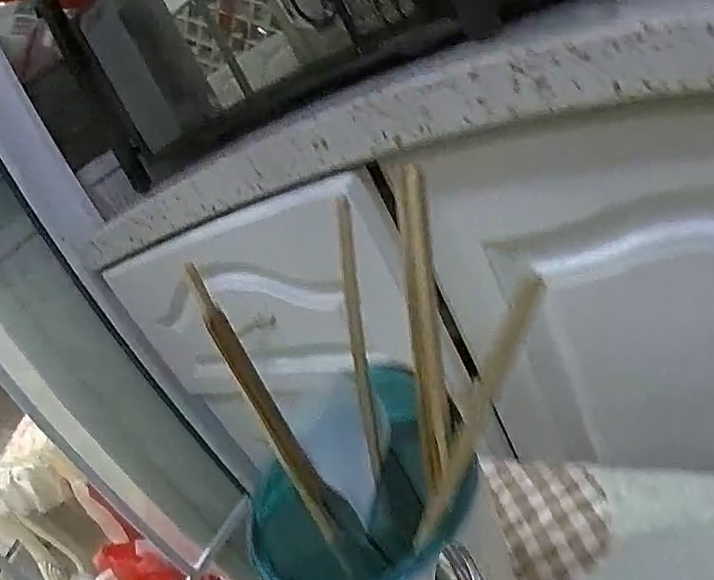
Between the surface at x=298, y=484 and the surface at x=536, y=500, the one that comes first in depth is the surface at x=298, y=484.
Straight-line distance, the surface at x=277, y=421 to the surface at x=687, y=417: 31.1 cm.
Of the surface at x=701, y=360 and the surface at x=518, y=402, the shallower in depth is the surface at x=701, y=360.
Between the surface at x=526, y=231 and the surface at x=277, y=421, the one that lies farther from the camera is the surface at x=526, y=231.
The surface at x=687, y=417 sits 40.4 cm from the camera.
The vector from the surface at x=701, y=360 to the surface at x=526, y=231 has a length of 15.3 cm.
